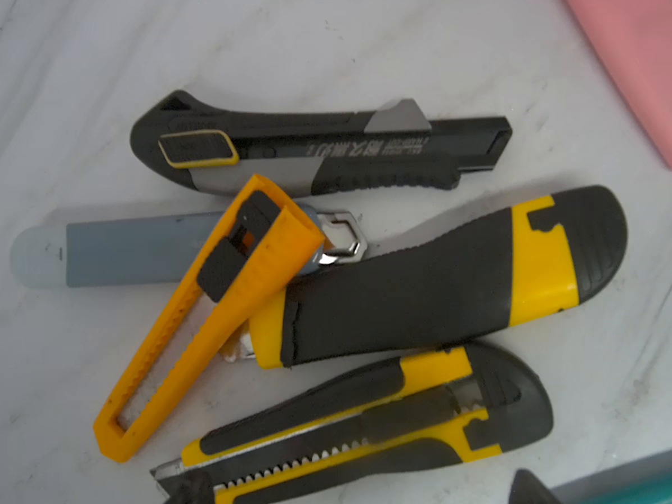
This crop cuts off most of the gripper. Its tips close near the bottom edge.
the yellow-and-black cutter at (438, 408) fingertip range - 5 cm.
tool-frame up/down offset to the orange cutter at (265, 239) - 4 cm up.
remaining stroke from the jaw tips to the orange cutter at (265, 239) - 7 cm.
